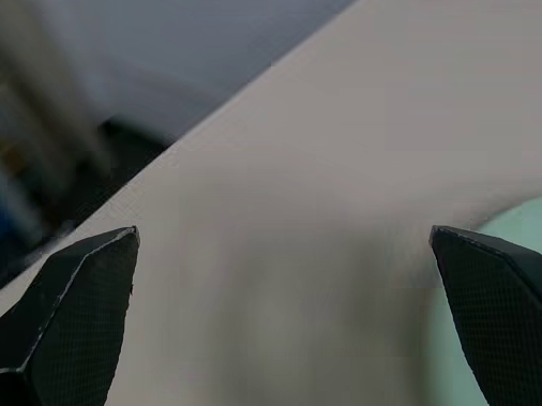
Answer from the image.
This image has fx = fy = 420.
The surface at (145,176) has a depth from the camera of 0.251 meters.
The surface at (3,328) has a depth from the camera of 0.060 meters.
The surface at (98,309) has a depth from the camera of 0.075 meters.
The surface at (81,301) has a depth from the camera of 0.069 meters.
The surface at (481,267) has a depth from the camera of 0.085 meters.
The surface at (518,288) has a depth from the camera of 0.073 meters.
